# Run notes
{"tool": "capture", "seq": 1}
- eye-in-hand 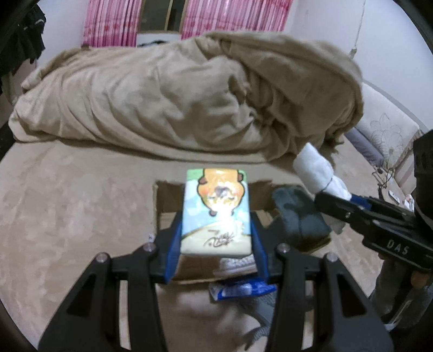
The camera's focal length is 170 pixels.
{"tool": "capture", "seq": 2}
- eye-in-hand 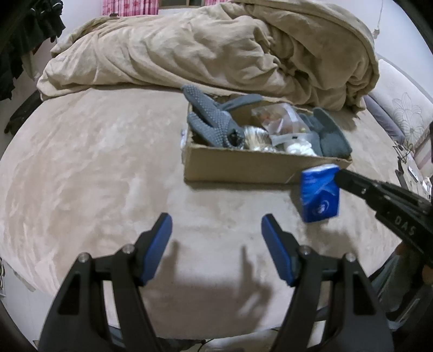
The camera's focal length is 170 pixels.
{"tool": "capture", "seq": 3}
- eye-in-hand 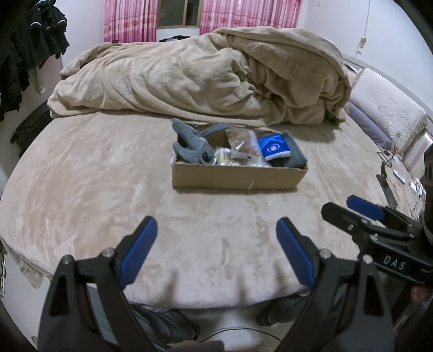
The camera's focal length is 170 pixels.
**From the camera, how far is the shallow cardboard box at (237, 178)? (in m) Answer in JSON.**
{"estimate_m": 0.283}

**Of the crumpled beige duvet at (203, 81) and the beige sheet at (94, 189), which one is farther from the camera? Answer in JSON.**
{"estimate": "crumpled beige duvet"}

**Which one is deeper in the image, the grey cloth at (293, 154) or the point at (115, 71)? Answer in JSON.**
{"estimate": "point at (115, 71)"}

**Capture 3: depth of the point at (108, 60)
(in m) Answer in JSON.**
{"estimate_m": 0.402}

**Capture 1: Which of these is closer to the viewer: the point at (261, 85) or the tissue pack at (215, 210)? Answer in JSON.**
{"estimate": "tissue pack at (215, 210)"}

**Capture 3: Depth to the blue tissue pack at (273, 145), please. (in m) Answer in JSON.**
{"estimate_m": 0.312}

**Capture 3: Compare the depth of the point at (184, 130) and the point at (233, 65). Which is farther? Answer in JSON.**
{"estimate": "point at (233, 65)"}

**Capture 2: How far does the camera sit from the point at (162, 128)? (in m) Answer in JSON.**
{"estimate_m": 0.262}

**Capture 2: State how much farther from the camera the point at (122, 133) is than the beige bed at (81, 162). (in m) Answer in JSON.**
{"estimate_m": 0.050}

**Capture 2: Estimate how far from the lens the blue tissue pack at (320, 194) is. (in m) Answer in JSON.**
{"estimate_m": 0.179}

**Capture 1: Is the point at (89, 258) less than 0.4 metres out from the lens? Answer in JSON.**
{"estimate": true}

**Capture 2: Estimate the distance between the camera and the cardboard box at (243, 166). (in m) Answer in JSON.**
{"estimate_m": 0.183}

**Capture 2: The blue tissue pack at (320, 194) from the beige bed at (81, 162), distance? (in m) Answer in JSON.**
{"estimate_m": 0.348}

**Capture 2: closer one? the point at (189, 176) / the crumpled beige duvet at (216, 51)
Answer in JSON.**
{"estimate": "point at (189, 176)"}

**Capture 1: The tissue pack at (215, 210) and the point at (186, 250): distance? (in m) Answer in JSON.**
{"estimate_m": 0.030}

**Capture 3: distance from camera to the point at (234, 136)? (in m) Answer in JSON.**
{"estimate_m": 0.321}

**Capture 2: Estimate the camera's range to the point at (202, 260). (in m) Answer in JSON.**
{"estimate_m": 0.158}

